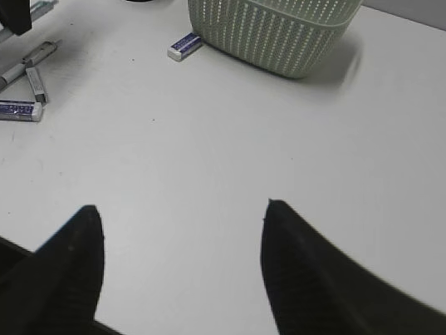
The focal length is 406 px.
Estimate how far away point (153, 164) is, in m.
0.413
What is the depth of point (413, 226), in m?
0.395
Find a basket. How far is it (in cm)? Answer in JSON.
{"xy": [276, 15], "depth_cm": 44.8}
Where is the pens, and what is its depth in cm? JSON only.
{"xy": [10, 75], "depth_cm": 46.2}
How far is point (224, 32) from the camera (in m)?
0.503
